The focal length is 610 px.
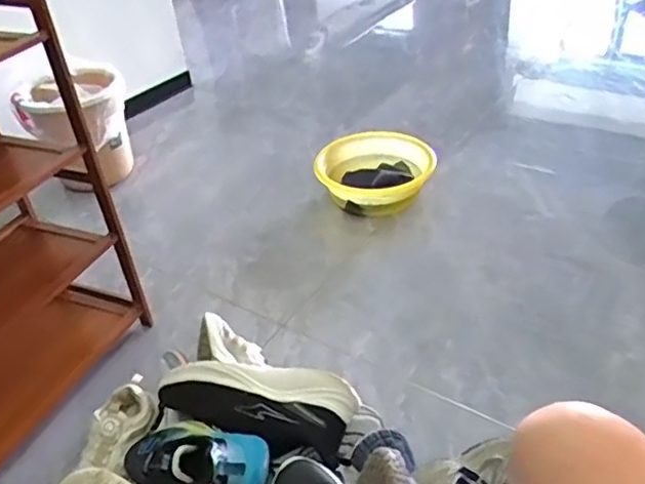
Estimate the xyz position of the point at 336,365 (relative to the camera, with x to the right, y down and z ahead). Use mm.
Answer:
(27, 227, 1127)

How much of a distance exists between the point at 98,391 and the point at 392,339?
1.798 feet

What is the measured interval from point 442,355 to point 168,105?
4.518 feet

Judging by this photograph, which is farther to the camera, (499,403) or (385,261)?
(385,261)

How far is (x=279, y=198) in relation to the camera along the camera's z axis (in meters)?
1.574

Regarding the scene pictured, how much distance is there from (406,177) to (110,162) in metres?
0.757

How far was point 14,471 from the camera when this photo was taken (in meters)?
0.978

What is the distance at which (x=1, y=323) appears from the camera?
1.170 metres

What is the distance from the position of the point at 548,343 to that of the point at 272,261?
1.909 ft

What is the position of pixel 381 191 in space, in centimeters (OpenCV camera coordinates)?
(13.4, -11.4, 138.0)

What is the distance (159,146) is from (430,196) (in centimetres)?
81.0

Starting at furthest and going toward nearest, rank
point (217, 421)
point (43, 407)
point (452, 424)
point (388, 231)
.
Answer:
point (388, 231) → point (43, 407) → point (452, 424) → point (217, 421)

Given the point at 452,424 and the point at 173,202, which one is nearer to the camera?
the point at 452,424

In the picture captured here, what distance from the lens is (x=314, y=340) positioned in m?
1.147

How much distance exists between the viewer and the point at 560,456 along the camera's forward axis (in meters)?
0.466

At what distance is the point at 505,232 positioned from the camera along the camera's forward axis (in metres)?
1.396

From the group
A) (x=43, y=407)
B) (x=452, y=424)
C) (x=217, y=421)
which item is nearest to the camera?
(x=217, y=421)

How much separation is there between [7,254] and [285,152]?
2.424 ft

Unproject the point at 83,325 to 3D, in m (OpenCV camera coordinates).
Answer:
(-0.461, 0.162, 1.198)

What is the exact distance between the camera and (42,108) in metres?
1.481

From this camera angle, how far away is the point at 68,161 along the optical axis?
1.037 meters

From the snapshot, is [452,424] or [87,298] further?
[87,298]

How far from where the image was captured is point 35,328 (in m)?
1.187
